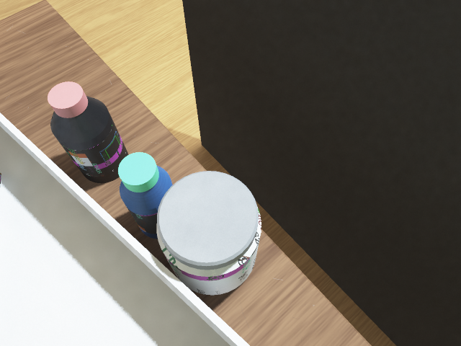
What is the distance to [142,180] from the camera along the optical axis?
29.1 centimetres

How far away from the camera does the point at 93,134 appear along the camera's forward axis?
341mm

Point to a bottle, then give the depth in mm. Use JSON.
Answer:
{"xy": [143, 189], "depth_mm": 298}

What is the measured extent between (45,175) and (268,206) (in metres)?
0.731

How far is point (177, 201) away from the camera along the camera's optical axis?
11.43 inches

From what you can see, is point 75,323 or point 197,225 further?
point 75,323

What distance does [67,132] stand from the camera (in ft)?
1.098

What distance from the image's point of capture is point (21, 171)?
413 mm

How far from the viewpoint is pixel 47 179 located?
409mm

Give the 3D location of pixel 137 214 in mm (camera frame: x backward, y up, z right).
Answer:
(-324, -36, -81)

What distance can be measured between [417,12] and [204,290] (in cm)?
34.5

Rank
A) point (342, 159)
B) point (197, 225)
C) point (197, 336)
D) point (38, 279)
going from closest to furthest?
1. point (197, 225)
2. point (197, 336)
3. point (38, 279)
4. point (342, 159)

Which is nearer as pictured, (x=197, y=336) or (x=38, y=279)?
(x=197, y=336)

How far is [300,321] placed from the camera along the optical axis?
1.119 feet

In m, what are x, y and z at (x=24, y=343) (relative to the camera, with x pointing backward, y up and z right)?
(-0.330, -0.151, -0.183)

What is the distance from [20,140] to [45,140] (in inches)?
3.62

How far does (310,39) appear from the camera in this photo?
52.6cm

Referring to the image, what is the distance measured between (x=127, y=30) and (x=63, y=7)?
315 millimetres
